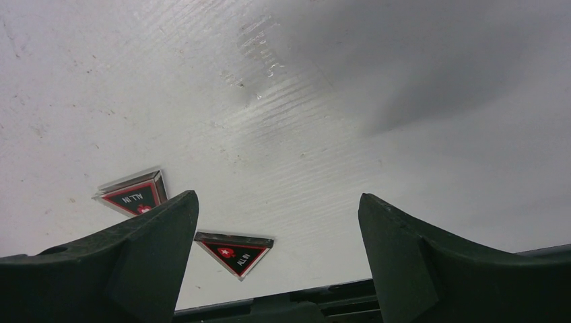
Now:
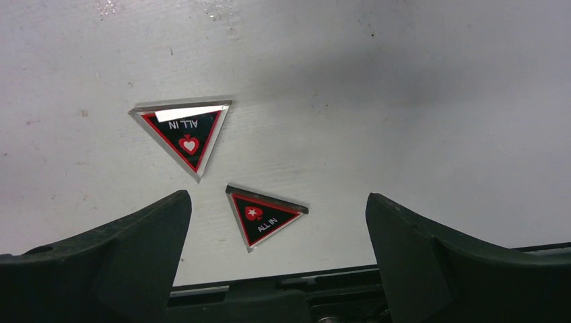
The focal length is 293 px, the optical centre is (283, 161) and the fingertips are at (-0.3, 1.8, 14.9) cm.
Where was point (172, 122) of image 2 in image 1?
[124, 198]
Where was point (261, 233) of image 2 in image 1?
[242, 266]
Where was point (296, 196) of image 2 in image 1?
[259, 231]
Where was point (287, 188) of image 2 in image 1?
[247, 226]
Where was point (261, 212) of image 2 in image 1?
[232, 251]
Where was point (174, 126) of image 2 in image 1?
[127, 200]
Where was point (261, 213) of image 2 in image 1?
[233, 252]
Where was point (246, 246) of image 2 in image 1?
[236, 276]
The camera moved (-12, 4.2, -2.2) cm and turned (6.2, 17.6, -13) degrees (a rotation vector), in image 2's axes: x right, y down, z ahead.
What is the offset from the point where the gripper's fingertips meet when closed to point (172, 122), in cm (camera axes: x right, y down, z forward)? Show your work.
Same point in image 1: (124, 198)
Lens distortion: small
Without the rotation = (124, 198) rotated by (-6.2, -17.6, 13) degrees = (-35, 185)
Parallax in x = -35 - 172 = -207 px
Pixels from centre = -35 - 283 = -318 px
Depth = (focal length * move right - pixels from centre * move ahead) / parallax = (293 * (-12) - (-318) * (-2.2)) / (-207) = (-3516 - 699.6) / (-207) = -4215.6 / (-207) = 20.4 cm
Right of the camera = (x - centre x) * depth / focal length = (172 - 283) * 20.4 / 293 = -7.7 cm
Down from the camera = (y - centre y) * depth / focal length = (122 - 161) * 20.4 / 293 = -2.7 cm
Offset = (right, down, depth) - fingertips = (-7.7, -2.7, 20.4) - (-0.3, 1.8, 14.9) = (-7.4, -4.5, 5.5) cm
Between the fingers? no
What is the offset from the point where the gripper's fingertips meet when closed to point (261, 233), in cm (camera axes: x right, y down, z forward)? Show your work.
Same point in image 1: (242, 266)
Lens distortion: small
Without the rotation = (242, 266) rotated by (-6.2, -17.6, 13) degrees = (107, 293)
Parallax in x = 107 - 261 = -154 px
Pixels from centre = 107 - 283 = -176 px
Depth = (focal length * move right - pixels from centre * move ahead) / parallax = (293 * (-12) - (-176) * (-2.2)) / (-154) = (-3516 - 387.2) / (-154) = -3903.2 / (-154) = 25.3 cm
Right of the camera = (x - centre x) * depth / focal length = (261 - 283) * 25.3 / 293 = -1.9 cm
Down from the camera = (y - centre y) * depth / focal length = (233 - 161) * 25.3 / 293 = 6.2 cm
Offset = (right, down, depth) - fingertips = (-1.9, 6.2, 25.3) - (-0.3, 1.8, 14.9) = (-1.6, 4.4, 10.4) cm
Between the fingers? no
